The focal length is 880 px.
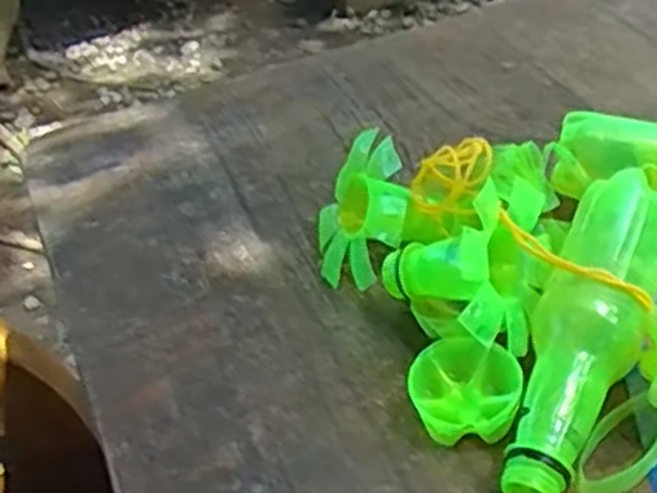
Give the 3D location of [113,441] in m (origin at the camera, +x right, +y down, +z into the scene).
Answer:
(-0.109, 0.099, 0.459)

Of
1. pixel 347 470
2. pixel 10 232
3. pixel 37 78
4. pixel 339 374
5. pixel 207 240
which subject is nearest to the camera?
pixel 347 470

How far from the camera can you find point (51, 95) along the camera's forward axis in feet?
7.25

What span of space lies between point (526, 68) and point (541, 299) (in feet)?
1.02

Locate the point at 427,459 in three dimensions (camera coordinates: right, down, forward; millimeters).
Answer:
(48, 104, 433)

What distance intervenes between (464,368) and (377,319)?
0.07m

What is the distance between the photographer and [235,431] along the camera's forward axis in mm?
452

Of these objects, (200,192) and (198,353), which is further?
(200,192)

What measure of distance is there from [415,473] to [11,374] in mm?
517

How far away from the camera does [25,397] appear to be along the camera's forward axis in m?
0.86

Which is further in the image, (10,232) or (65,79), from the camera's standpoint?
(65,79)

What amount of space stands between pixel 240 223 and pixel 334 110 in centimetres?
15.1

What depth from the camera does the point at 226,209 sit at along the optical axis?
59.5 cm

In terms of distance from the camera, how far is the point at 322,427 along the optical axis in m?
0.45

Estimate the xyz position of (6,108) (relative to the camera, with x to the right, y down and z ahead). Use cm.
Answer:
(-75.5, -32.4, 209.2)

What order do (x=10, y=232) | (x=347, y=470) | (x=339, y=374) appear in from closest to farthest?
(x=347, y=470)
(x=339, y=374)
(x=10, y=232)

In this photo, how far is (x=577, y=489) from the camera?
403mm

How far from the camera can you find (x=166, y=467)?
1.456 ft

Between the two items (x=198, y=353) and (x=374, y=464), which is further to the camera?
(x=198, y=353)

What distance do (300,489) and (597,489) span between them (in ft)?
0.45

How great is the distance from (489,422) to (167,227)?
0.854ft

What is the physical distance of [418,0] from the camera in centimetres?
251.3

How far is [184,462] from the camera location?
0.44 m
